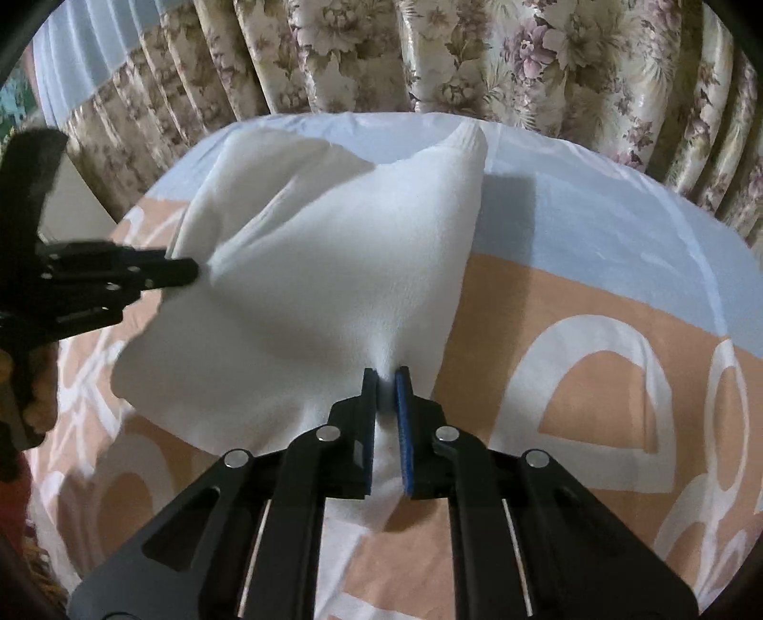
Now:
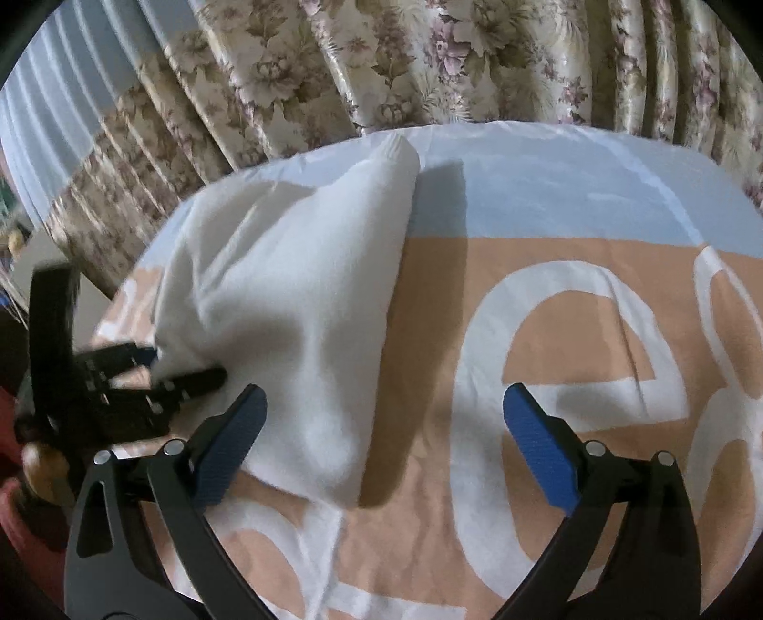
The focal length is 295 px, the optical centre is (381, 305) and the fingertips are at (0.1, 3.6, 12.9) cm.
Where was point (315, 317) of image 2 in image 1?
[379, 321]
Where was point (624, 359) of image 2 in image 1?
[639, 431]
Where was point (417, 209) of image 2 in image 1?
[480, 217]
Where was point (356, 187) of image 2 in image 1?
[429, 177]
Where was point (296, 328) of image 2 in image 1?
[354, 328]
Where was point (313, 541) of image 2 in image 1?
[323, 552]
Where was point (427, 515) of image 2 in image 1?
[446, 544]
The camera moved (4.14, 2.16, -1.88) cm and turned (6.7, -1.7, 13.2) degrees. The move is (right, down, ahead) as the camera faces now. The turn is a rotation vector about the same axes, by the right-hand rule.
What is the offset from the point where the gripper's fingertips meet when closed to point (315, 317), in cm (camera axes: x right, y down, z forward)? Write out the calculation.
Same point in image 1: (379, 321)
Lens distortion: small
With the camera's turn undone = (379, 321) rotated by (-6.7, 1.7, -13.2) degrees = (395, 355)
Parallax in x = 395 - 315 = 80 px
Pixels from centre = 395 - 381 = 14 px
Depth = (focal length · move right - pixels from centre · move ahead) / parallax = (295 · 4.14 - 14 · (-1.88)) / 80 = (1221.3 - (-26.32)) / 80 = 1247.62 / 80 = 15.6 cm
Right of the camera = (x - centre x) · depth / focal length = (315 - 381) · 15.6 / 295 = -3.5 cm
Down from the camera = (y - centre y) · depth / focal length = (317 - 305) · 15.6 / 295 = 0.6 cm
Offset = (right, down, depth) - fingertips = (-3.5, 0.6, 15.6) - (0.1, 3.6, 12.9) = (-3.6, -3.0, 2.7) cm
If I closed now, would that point be between the fingertips? no
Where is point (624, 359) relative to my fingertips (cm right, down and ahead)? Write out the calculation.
Same point in image 1: (639, 431)
Lens distortion: too large to triangulate
Depth ≈ 12.2 cm
Right of the camera ≈ 13.7 cm
Down from the camera ≈ 3.1 cm
Offset = (right, down, depth) - fingertips = (13.7, 3.1, 12.2) - (0.1, 3.6, 12.9) = (13.6, -0.5, -0.7) cm
If I closed now, would that point be between the fingertips? no
